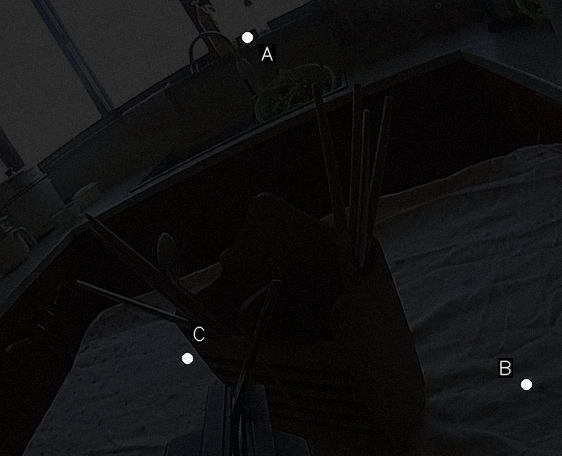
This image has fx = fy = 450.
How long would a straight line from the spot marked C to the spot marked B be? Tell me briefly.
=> 0.38 metres or so.
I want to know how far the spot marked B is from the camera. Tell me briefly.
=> 0.28 metres or so.
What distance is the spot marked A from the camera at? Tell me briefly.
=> 1.75 metres.
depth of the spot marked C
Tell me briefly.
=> Looks like 0.52 metres.
